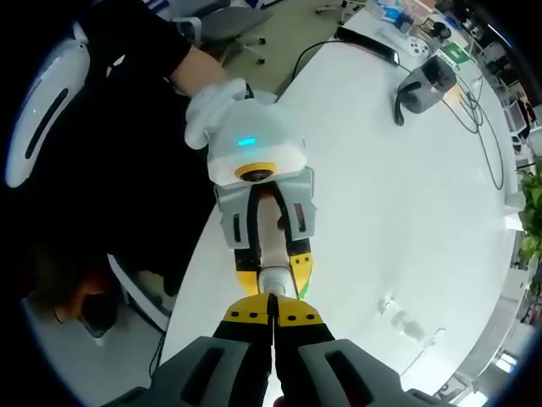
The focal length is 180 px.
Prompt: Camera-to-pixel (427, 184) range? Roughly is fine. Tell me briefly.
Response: The photo places pixel (427, 184) at a depth of 24 centimeters.

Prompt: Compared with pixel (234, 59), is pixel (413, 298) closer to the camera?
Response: Yep.

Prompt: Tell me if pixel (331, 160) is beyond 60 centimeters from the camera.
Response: Nope.

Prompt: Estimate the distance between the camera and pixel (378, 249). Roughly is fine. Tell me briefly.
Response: The camera is separated from pixel (378, 249) by 24 centimeters.

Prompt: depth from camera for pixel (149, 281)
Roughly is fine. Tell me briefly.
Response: The camera is separated from pixel (149, 281) by 27 centimeters.

